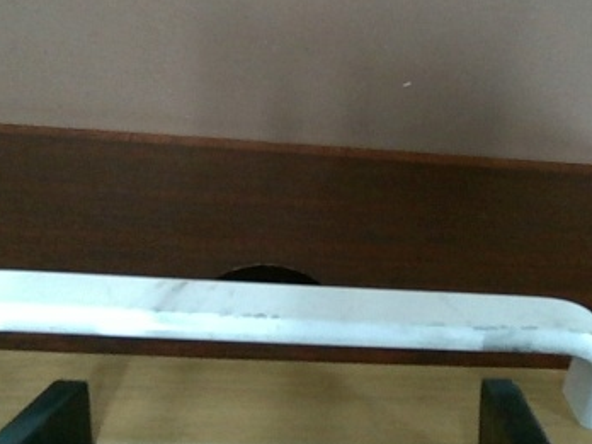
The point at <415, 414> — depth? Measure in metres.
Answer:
0.166 meters
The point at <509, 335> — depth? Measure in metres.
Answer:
0.145 meters
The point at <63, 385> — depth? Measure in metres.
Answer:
0.149 meters
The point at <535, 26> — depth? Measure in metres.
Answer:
0.274 meters
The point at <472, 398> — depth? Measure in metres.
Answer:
0.170 meters
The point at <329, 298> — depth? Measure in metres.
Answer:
0.147 meters
